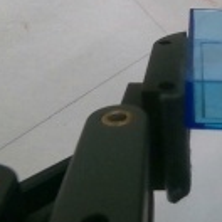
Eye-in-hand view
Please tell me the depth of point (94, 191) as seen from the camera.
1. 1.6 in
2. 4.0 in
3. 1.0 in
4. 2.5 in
4. 2.5 in
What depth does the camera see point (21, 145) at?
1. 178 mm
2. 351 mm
1. 178 mm
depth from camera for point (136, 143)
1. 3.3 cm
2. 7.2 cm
2. 7.2 cm
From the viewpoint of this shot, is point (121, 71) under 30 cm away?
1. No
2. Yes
2. Yes
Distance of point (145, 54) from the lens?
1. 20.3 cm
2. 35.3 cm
1. 20.3 cm
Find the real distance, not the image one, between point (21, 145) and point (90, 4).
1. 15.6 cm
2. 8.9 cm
2. 8.9 cm
